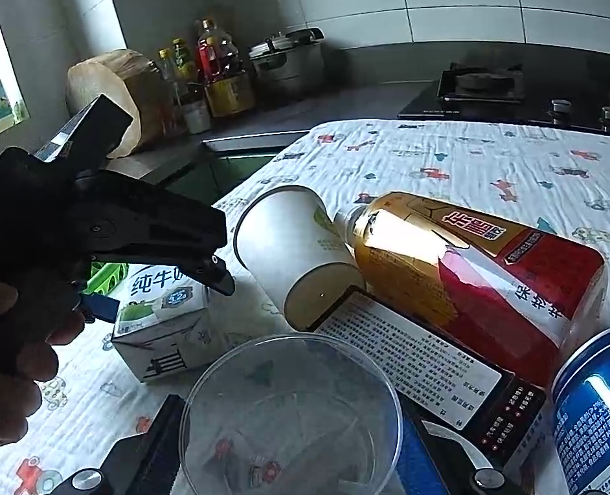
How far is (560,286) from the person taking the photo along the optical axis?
0.142 m

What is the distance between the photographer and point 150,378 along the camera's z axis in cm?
23.0

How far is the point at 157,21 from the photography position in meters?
1.017

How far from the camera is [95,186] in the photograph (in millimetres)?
153

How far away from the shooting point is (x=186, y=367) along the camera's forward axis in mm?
230

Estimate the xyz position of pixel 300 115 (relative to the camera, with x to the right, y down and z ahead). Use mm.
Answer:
(-7, -307, 891)

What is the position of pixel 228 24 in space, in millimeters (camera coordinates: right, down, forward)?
(-249, -789, 1219)

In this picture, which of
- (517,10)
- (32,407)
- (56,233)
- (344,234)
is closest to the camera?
(32,407)

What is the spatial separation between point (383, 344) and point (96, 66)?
3.229 feet

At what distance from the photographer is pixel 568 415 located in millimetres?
117

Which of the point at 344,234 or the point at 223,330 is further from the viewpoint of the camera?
the point at 344,234

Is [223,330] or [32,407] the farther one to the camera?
[223,330]

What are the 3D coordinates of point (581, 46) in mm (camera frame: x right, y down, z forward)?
(742, -574, 785)

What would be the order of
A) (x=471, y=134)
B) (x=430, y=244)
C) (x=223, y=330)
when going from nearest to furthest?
(x=430, y=244), (x=223, y=330), (x=471, y=134)

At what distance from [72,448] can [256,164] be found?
28.80 inches

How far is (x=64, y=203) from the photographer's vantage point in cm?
14.5

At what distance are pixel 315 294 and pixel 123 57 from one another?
901 mm

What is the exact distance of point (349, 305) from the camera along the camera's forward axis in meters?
0.220

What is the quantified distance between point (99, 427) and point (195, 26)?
129.1cm

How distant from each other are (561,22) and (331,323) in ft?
3.622

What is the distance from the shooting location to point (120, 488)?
6.4 cm

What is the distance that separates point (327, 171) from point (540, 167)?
25.7 cm

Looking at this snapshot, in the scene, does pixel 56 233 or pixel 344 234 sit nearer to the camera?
pixel 56 233
